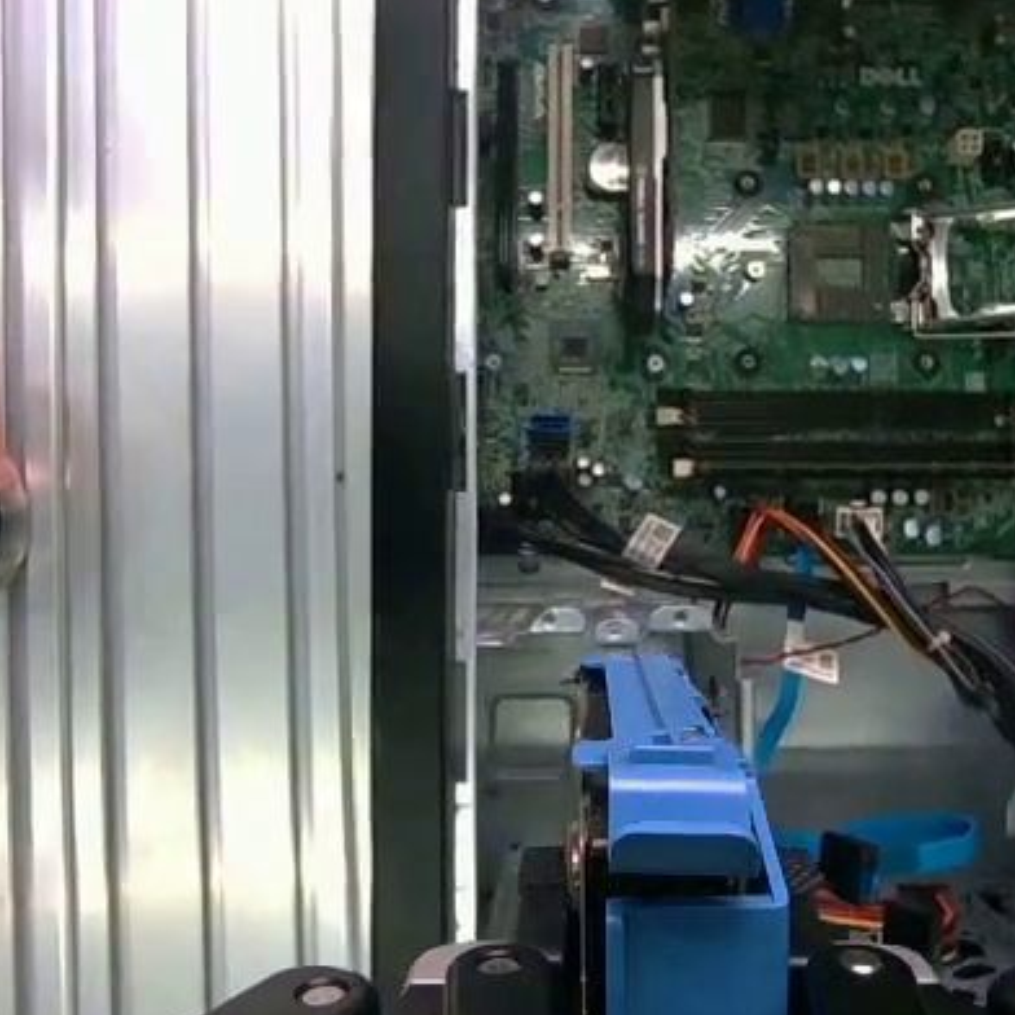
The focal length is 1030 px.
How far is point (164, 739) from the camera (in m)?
0.436
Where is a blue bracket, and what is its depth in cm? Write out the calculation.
Location: (695, 956)
Edge pixels: (610, 892), (780, 875)
Apparent size = sqrt((780 - 610)^2 + (892 - 875)^2) = 171 px
Physical size: about 2.1 cm
Depth = focal length * physical size / apparent size = 1030 * 2.1 / 171 = 12.6 cm
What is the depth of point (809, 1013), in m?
0.114
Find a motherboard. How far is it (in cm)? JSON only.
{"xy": [731, 164], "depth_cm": 42.8}
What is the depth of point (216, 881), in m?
0.436
